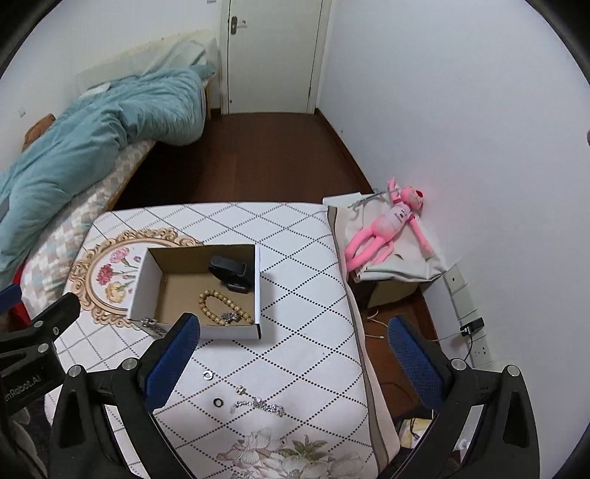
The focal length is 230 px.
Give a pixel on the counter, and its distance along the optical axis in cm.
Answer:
(295, 295), 35.7 cm

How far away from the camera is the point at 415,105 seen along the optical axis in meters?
0.67

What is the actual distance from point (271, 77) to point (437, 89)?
66.73 inches

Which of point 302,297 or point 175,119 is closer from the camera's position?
point 302,297

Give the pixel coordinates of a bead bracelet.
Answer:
[211, 306]

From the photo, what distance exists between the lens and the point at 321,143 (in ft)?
5.23

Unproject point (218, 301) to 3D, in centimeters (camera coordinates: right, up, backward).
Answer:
(-11.6, -7.9, -33.4)

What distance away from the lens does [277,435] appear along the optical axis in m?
0.23

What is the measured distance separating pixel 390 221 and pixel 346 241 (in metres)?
0.19

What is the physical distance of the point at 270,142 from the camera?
1537 mm

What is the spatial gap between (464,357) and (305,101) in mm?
2336

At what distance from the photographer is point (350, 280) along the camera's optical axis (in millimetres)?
723

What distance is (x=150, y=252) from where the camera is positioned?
305 millimetres

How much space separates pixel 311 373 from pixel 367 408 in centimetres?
10.7

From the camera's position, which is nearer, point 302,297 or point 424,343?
point 424,343

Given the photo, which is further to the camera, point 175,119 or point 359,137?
point 359,137

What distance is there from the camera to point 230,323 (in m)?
0.31

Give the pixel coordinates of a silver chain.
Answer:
(259, 404)

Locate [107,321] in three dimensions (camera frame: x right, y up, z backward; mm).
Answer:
(-320, -123, -279)

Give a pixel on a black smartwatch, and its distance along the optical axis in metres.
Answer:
(232, 273), 0.319 metres

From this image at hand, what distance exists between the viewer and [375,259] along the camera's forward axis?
0.70 m

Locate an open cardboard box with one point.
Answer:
[254,291]
